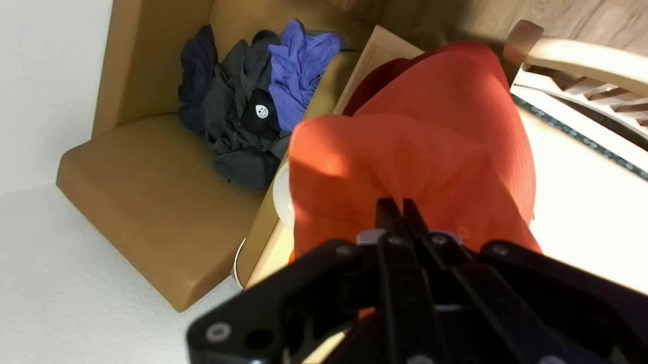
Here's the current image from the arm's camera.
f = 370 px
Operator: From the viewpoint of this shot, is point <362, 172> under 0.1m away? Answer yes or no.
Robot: No
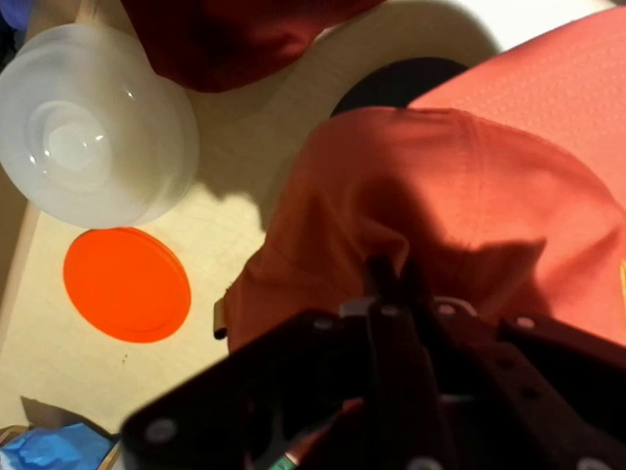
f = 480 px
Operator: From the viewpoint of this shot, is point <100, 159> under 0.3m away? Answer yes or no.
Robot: No
